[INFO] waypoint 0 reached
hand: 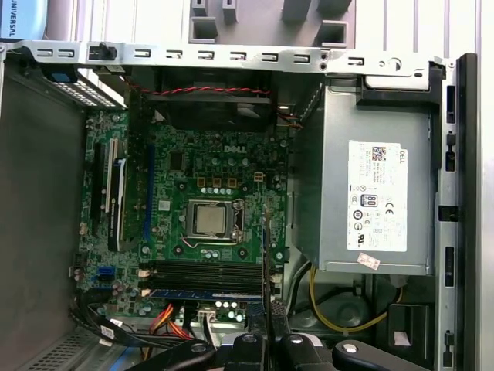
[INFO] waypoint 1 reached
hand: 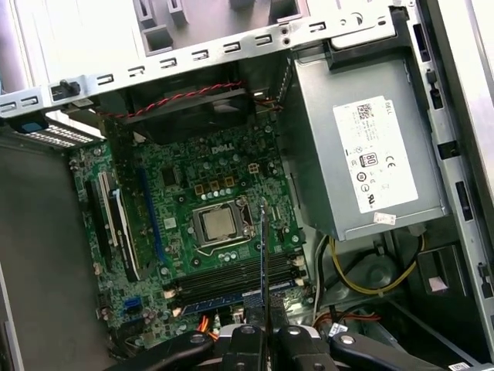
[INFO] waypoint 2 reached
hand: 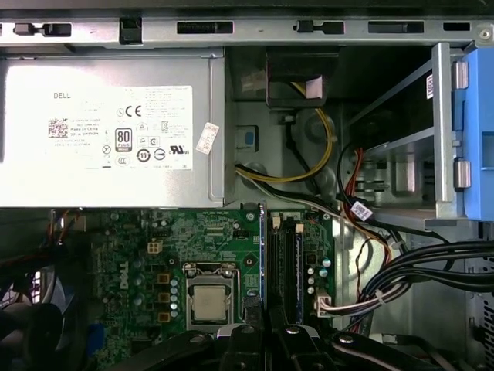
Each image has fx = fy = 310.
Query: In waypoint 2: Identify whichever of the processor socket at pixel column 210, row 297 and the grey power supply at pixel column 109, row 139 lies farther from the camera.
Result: the processor socket
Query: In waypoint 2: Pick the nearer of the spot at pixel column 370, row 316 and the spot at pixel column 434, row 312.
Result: the spot at pixel column 370, row 316
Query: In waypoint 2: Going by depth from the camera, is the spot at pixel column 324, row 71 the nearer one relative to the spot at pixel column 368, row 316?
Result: yes
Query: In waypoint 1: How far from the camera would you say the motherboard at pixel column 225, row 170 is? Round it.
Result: 36 cm
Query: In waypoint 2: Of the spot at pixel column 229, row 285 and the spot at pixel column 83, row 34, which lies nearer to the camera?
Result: the spot at pixel column 83, row 34
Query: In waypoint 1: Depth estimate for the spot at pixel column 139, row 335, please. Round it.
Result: 34 cm
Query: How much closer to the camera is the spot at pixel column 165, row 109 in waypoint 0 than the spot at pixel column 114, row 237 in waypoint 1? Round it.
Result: 10 cm
